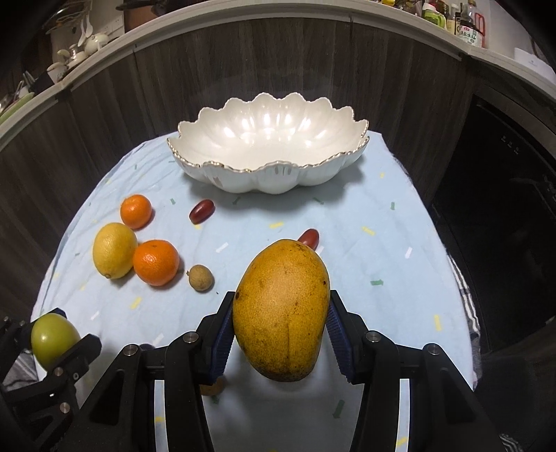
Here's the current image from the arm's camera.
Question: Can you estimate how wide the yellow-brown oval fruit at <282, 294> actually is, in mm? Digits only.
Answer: 45

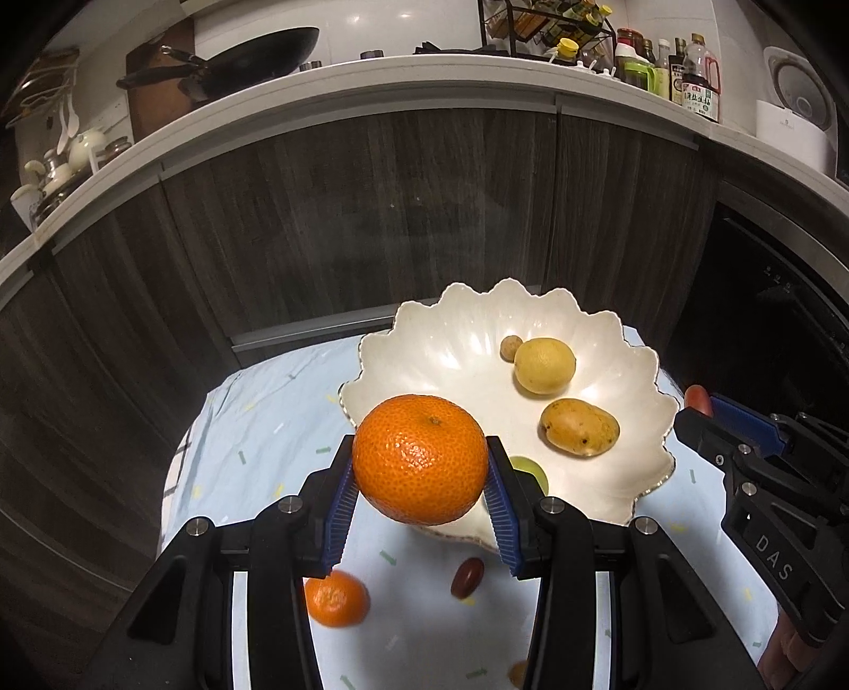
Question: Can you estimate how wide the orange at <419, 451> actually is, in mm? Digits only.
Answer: 42

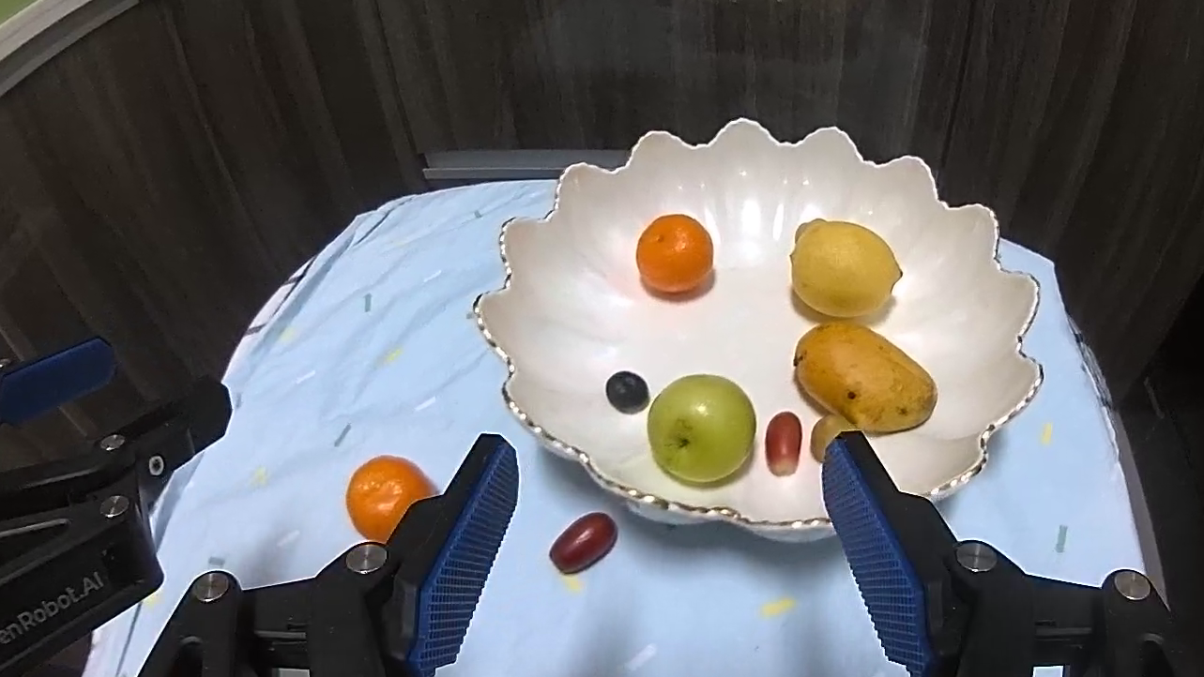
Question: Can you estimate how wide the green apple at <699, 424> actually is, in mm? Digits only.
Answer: 46

